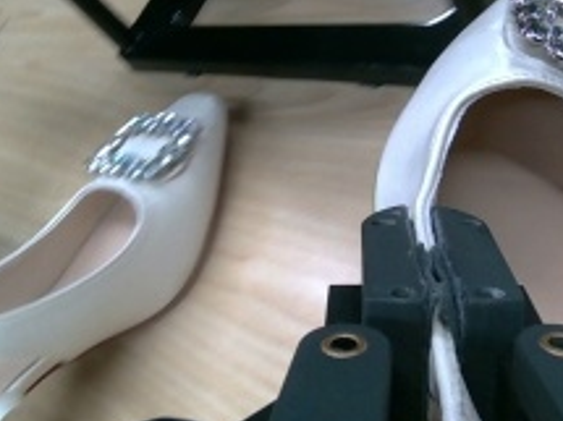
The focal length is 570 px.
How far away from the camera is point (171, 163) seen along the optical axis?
10.46 inches

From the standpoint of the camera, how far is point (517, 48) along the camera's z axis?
0.129 meters

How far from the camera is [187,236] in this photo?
0.873ft

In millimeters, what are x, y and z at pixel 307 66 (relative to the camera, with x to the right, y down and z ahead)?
(14, -73, 294)

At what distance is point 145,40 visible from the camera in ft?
1.264

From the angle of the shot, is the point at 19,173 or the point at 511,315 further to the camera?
the point at 19,173

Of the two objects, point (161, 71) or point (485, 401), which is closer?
point (485, 401)

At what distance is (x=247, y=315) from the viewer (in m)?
0.251

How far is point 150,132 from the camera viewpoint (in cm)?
28.6

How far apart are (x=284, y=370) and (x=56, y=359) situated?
0.096 m

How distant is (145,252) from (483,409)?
7.67 inches

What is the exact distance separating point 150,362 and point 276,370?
0.225 feet

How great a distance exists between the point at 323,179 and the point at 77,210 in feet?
0.394

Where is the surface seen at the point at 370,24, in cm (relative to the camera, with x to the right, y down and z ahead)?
(4.5, -9.2, 28.1)

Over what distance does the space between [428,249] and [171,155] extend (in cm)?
18.5

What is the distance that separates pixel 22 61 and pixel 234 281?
0.335m

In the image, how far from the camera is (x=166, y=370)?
0.261 m

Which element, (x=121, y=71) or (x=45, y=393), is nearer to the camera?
(x=45, y=393)

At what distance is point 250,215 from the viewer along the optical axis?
10.99 inches

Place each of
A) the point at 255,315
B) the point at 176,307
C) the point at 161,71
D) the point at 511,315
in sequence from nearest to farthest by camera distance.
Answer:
the point at 511,315
the point at 255,315
the point at 176,307
the point at 161,71

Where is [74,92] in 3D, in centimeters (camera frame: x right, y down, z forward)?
(-14.2, -8.3, 42.9)

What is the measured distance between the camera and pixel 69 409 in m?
0.282

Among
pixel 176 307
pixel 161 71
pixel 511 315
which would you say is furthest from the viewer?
pixel 161 71
